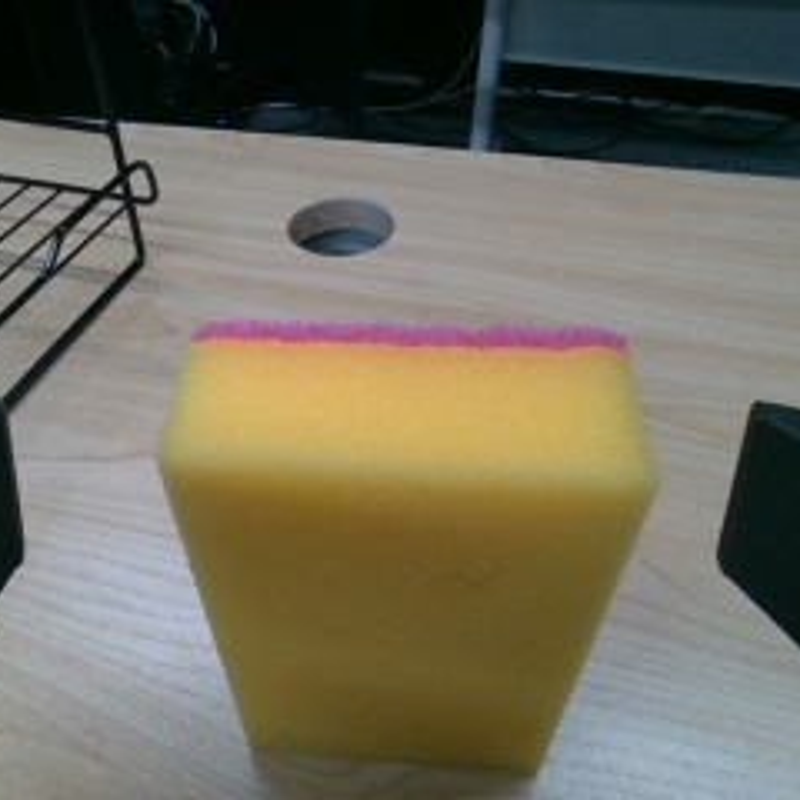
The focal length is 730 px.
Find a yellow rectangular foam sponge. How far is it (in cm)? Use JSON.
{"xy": [411, 478], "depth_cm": 10.0}
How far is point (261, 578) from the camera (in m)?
0.118
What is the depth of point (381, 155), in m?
0.385
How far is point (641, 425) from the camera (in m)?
0.102
